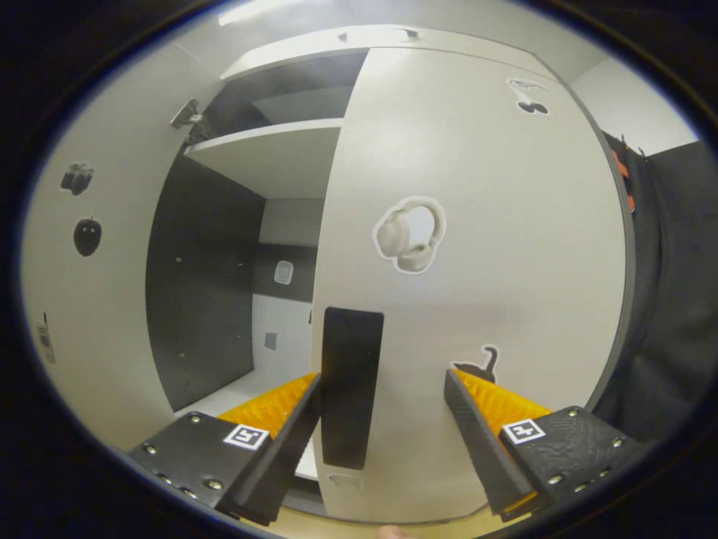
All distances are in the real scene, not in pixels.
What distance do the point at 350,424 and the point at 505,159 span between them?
9.67 inches

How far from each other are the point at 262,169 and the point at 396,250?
0.303 meters

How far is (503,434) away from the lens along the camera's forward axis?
0.188 ft

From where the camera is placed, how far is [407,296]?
13.9 cm

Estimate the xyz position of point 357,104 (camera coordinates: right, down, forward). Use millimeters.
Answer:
(-5, -147, 148)

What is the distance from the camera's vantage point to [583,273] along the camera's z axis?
0.397ft

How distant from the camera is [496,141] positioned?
0.132 metres

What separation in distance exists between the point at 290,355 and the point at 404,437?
390 mm

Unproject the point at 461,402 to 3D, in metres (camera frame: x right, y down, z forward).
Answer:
(0.054, 0.082, 0.103)

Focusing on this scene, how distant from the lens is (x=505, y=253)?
0.131 metres

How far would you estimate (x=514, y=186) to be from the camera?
13.1cm

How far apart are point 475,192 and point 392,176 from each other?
0.181ft

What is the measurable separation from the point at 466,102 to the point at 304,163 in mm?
232

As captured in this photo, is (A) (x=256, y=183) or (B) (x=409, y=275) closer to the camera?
(B) (x=409, y=275)

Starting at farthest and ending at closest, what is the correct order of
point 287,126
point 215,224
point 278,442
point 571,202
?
point 215,224 → point 287,126 → point 571,202 → point 278,442

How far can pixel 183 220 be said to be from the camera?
28.0 cm

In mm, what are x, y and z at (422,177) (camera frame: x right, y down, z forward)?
(39, -67, 139)

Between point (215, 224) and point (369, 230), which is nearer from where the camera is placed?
point (369, 230)

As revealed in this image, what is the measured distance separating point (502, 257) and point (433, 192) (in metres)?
0.064

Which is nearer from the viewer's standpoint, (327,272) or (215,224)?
(327,272)

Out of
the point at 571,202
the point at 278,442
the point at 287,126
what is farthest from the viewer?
the point at 287,126

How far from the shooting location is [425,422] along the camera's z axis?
13.5 centimetres

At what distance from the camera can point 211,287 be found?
360mm
